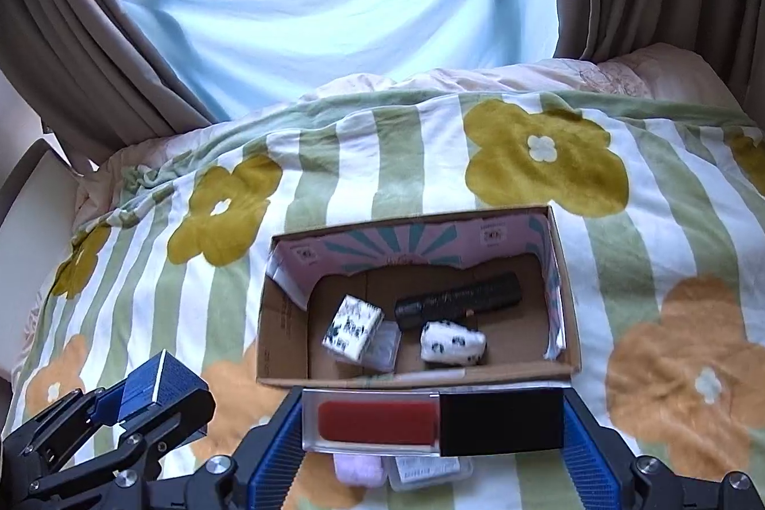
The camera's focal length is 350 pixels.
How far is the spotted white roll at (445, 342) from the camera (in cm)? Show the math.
Physical size ≈ 7.2 cm
Edge pixels: (420, 340), (485, 347)
Apparent size = sqrt((485 - 420)^2 + (347 - 340)^2) = 65 px
Depth = focal length * physical size / apparent size = 350 * 7.2 / 65 = 38.8 cm
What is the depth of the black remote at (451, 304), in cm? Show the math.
Physical size ≈ 14.9 cm
Edge pixels: (395, 318), (521, 287)
Apparent size = sqrt((521 - 395)^2 + (318 - 287)^2) = 130 px
Depth = focal length * physical size / apparent size = 350 * 14.9 / 130 = 40.1 cm
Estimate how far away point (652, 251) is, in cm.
37.5
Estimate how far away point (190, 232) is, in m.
0.533
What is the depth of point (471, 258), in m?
0.408
